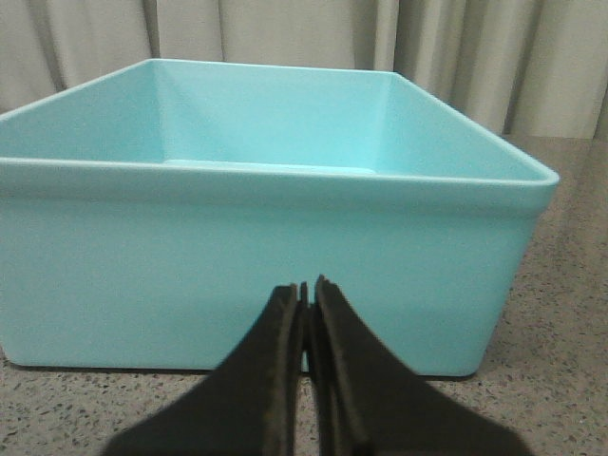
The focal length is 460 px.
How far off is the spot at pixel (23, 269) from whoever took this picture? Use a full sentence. Looking through the camera, the spot at pixel (23, 269) is about 18.1 cm away.
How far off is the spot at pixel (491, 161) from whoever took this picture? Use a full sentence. Looking through the camera, the spot at pixel (491, 161) is about 22.7 cm away.
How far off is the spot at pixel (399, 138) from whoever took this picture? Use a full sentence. Looking through the camera, the spot at pixel (399, 138) is about 39.9 cm away.
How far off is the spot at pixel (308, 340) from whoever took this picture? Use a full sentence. Looking through the camera, the spot at pixel (308, 340) is about 11.6 cm away.
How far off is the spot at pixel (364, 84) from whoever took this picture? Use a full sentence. Looking through the camera, the spot at pixel (364, 84) is about 45.3 cm away.
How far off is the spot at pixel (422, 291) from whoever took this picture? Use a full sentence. Looking through the camera, the spot at pixel (422, 291) is about 19.1 cm away.
